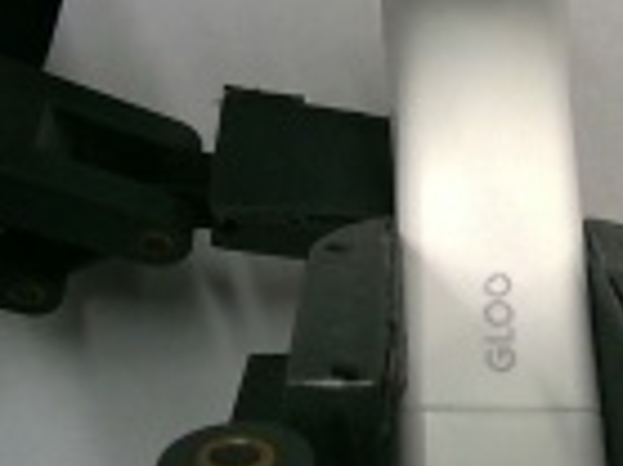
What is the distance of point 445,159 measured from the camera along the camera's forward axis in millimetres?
85

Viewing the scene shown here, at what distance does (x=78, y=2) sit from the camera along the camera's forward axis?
0.196 meters

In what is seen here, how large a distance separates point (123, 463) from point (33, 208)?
0.047 m

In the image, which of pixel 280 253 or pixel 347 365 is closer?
pixel 347 365

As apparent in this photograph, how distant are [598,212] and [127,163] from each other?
0.073 m

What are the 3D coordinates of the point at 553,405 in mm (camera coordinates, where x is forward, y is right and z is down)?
(76, 19, 14)

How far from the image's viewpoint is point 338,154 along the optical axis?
13.4 centimetres

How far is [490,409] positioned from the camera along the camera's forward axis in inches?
2.99

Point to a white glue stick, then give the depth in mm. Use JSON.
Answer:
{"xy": [481, 127], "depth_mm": 86}

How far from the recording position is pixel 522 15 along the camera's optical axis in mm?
92

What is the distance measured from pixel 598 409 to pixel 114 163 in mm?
80

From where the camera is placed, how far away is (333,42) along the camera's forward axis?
17.8 centimetres

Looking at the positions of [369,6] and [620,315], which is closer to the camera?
[620,315]

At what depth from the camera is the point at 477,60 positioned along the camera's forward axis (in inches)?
3.52

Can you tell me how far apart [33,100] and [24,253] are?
0.074 ft

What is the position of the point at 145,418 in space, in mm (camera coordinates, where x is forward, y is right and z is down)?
(155, -25, 29)

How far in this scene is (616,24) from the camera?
0.548 feet

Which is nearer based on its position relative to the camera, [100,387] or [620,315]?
[620,315]
